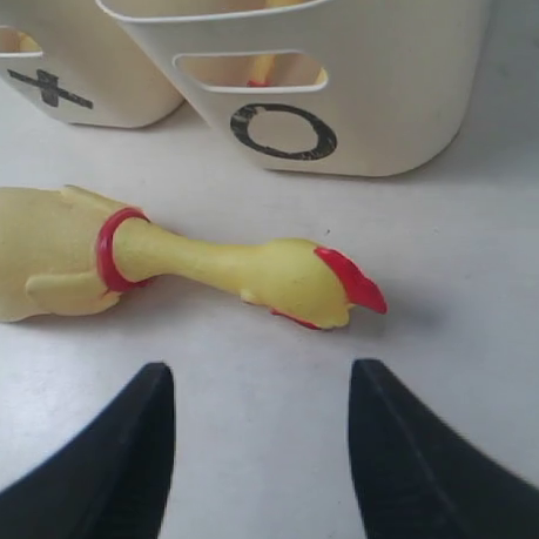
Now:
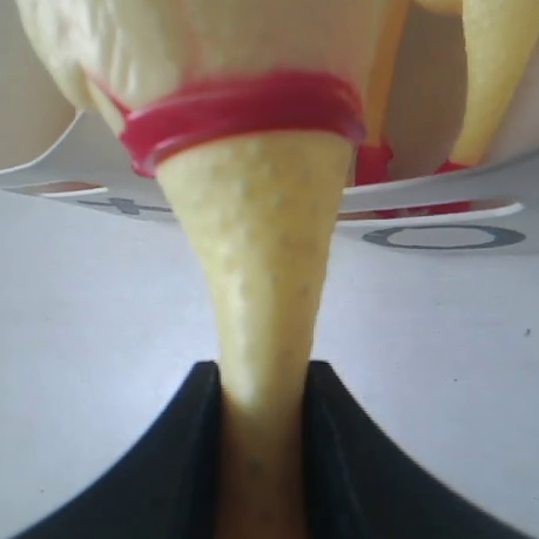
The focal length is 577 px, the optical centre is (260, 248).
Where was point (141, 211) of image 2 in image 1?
[60, 101]
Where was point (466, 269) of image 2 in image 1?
[300, 188]
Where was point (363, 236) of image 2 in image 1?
[231, 122]
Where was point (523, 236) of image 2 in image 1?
[335, 140]
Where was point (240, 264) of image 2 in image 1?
out of view
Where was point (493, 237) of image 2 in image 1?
[317, 138]
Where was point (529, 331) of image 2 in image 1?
[329, 232]
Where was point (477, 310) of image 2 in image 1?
[299, 215]
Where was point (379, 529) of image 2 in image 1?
on the gripper
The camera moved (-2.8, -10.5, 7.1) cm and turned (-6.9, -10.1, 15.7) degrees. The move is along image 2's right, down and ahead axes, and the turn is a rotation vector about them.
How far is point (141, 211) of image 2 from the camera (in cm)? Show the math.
In image 1: (60, 101)
Lens distortion: small
Without the rotation = (60, 101) rotated by (6.9, 10.1, -15.7) degrees = (122, 80)
Disparity in y = 80 - 211 = -131 px
Pixels from centre = 80 - 248 = -168 px
Depth = (focal length * move down - pixels from centre * move ahead) / disparity = (577 * (-10.5) - (-168) * 7.1) / (-131) = (-6058.5 - (-1192.8)) / (-131) = -4865.7 / (-131) = 37.1 cm
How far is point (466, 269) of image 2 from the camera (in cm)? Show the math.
In image 1: (300, 188)
Lens distortion: small
Without the rotation = (300, 188) rotated by (6.9, 10.1, -15.7) degrees = (377, 91)
Disparity in y = 91 - 269 = -178 px
Pixels from centre = 91 - 248 = -157 px
Depth = (focal length * move down - pixels from centre * move ahead) / disparity = (577 * (-10.5) - (-157) * 7.1) / (-178) = (-6058.5 - (-1114.7)) / (-178) = -4943.8 / (-178) = 27.8 cm
